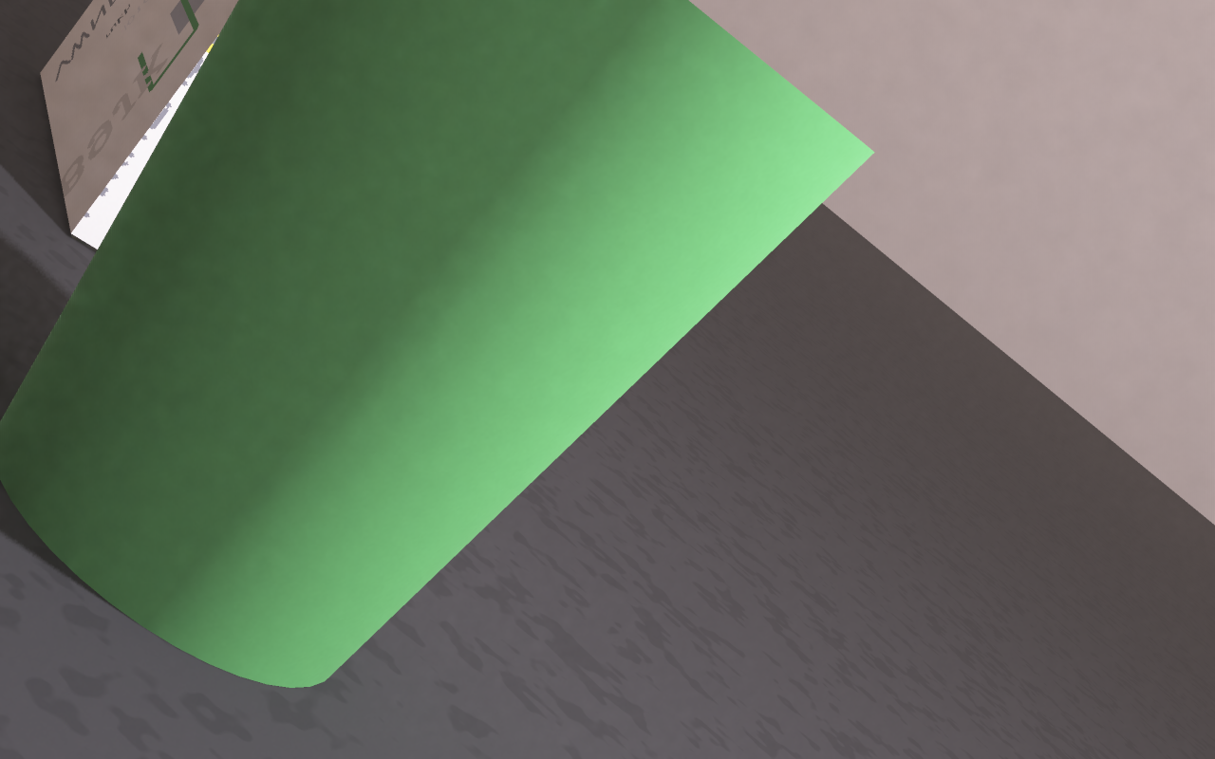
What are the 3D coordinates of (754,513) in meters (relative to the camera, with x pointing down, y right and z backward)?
(0.039, 0.042, -0.577)

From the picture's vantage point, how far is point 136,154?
35.4 cm

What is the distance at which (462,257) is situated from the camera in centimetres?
23.0

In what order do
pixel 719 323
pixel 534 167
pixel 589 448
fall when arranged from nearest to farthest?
pixel 534 167 < pixel 589 448 < pixel 719 323

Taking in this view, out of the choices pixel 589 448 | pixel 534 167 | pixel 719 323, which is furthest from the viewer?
pixel 719 323

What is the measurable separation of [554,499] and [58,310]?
0.467ft

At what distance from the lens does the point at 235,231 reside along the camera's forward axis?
0.235 metres

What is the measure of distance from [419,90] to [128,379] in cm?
5.2

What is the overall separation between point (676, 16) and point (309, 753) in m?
0.101

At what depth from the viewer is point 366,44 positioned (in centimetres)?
22.7

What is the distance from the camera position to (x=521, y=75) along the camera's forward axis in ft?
0.729

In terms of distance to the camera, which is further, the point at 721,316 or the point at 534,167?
the point at 721,316

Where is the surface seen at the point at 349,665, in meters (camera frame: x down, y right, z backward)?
(0.040, -0.036, -0.281)

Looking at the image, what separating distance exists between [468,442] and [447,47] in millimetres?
49

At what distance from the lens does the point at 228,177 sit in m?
0.236

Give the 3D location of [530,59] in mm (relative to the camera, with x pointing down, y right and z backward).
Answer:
(-35, -9, -222)

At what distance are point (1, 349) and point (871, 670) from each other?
10.96 inches

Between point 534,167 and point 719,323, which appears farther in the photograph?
point 719,323

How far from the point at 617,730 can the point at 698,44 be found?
0.149 m

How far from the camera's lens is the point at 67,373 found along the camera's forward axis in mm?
249

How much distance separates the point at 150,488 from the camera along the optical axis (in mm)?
241

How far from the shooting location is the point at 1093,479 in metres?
1.823

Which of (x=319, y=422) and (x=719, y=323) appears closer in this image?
(x=319, y=422)
